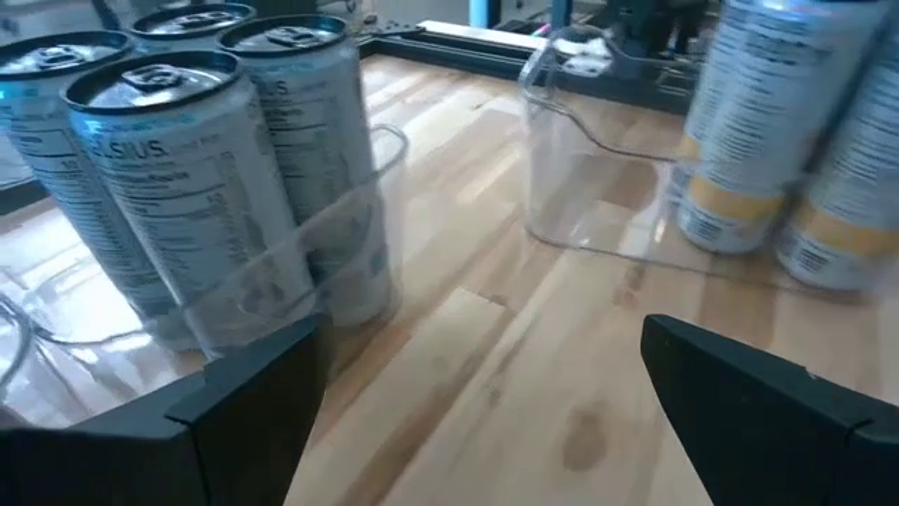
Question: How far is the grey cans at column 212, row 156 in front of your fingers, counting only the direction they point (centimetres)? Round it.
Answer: Around 5 cm forward.

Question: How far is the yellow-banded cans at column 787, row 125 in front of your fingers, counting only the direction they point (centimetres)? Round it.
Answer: Around 15 cm forward.

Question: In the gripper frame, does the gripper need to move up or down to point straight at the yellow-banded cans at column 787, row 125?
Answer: To aim directly at the yellow-banded cans at column 787, row 125, the end effector must shift, in its own frame, up.

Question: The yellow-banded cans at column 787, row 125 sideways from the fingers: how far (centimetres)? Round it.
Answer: Roughly 17 cm right for the yellow-banded cans at column 787, row 125.

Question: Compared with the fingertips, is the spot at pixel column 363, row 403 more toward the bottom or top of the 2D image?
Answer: The spot at pixel column 363, row 403 is closer to the bottom edge than the fingertips.

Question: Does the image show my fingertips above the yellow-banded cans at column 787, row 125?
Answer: No.

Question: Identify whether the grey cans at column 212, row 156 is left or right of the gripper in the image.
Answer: Pretty sure it's left.

